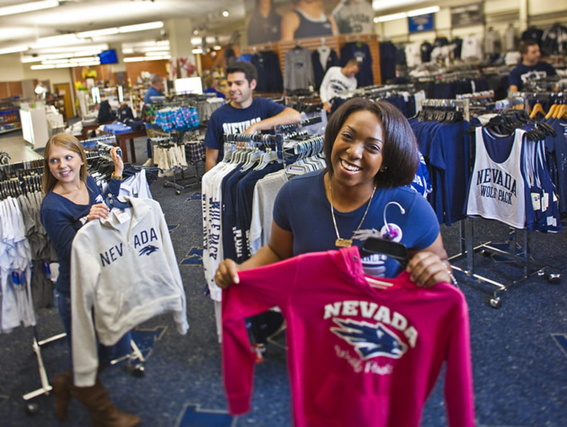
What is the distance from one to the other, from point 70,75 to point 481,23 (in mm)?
23973

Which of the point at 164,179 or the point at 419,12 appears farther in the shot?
the point at 419,12

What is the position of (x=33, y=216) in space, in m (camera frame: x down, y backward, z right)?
(0.01, -2.48, -1.22)

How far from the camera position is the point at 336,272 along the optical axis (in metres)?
1.36

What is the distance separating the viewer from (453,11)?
15.0 metres

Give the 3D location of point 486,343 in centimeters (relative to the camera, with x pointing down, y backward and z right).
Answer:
(70, -272, 110)

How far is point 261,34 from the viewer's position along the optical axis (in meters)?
10.5

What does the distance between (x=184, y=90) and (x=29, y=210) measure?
6.75 m

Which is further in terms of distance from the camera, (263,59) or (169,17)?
(169,17)

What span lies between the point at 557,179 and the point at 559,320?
86 cm

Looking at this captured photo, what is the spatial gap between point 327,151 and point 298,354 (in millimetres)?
662

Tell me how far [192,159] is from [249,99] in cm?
322

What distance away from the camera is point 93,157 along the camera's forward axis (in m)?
3.12

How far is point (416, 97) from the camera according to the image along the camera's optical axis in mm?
6551

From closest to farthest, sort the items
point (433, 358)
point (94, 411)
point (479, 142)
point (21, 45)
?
point (433, 358)
point (94, 411)
point (479, 142)
point (21, 45)

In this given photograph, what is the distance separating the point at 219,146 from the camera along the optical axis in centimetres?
343

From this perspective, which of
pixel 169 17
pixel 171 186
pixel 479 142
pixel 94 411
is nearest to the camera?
pixel 94 411

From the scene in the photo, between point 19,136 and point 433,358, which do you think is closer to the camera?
point 433,358

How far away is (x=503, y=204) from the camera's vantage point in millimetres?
3180

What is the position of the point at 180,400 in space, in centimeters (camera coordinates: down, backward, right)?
(88, -239, -49)

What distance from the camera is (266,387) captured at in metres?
2.37

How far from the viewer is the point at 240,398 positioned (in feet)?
4.77

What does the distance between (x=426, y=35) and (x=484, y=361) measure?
617 inches
